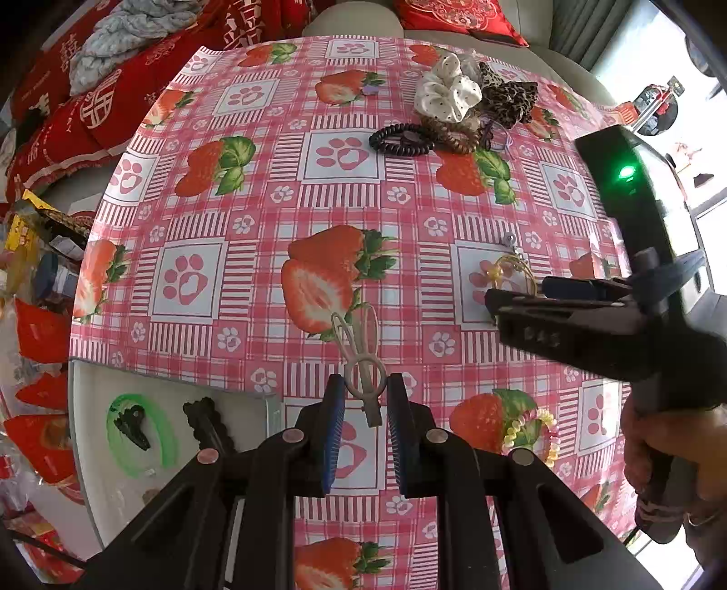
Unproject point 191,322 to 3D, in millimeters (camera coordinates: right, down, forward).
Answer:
(-138, 9, 190)

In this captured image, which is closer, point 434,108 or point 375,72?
point 434,108

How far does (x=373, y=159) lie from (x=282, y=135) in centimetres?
9.8

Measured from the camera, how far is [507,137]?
0.796ft

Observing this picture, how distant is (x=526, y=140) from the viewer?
9.86 inches

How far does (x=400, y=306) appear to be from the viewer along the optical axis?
200mm

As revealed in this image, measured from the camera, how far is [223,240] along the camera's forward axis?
0.20 metres

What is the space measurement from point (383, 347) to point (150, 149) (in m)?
0.35

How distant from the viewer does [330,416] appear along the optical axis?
8.9cm

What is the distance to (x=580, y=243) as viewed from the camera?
0.732ft

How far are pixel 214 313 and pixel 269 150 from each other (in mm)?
160

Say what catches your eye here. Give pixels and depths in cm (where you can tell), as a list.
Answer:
- white tray [91, 436]
- pastel bead bracelet [532, 429]
- beige rabbit-ear hair clip [361, 359]: 12.5 cm
- green ring [166, 439]

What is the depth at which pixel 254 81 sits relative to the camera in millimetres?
253

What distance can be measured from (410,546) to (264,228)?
28.3 centimetres

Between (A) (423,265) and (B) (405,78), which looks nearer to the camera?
(A) (423,265)

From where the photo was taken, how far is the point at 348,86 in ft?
0.82

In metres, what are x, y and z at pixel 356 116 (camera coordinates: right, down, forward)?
(-0.010, -0.198, 0.238)

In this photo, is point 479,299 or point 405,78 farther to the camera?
point 405,78
